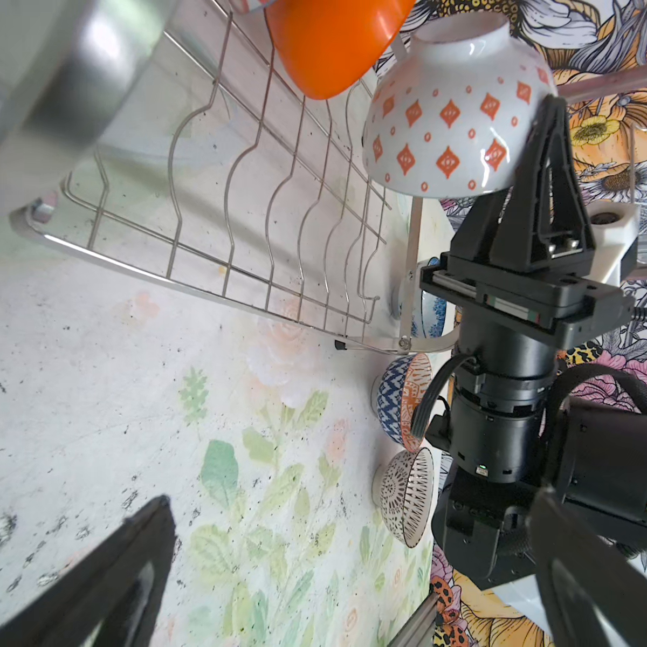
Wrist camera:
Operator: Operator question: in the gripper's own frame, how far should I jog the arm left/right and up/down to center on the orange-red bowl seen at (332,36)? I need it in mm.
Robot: left 8 and up 123
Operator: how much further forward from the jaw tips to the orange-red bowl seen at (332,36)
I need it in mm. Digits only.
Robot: 172
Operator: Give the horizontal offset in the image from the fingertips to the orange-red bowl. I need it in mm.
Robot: left 8
